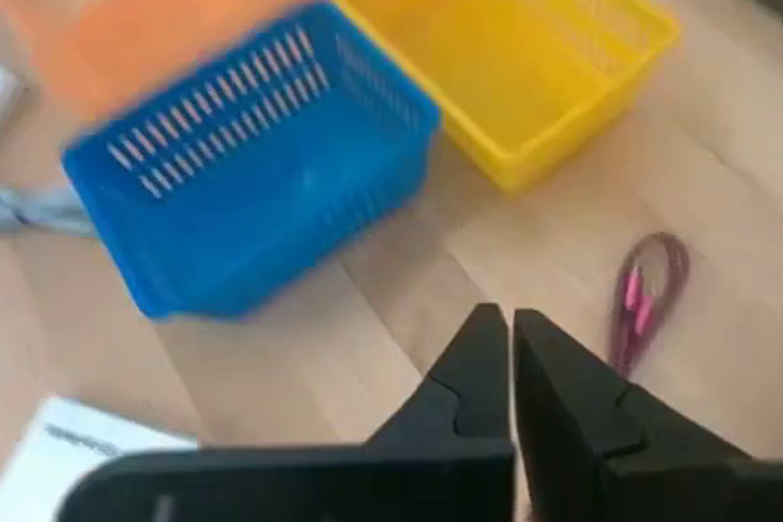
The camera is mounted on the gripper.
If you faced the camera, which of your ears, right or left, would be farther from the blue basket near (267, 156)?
Left
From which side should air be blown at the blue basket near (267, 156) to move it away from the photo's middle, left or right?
Right
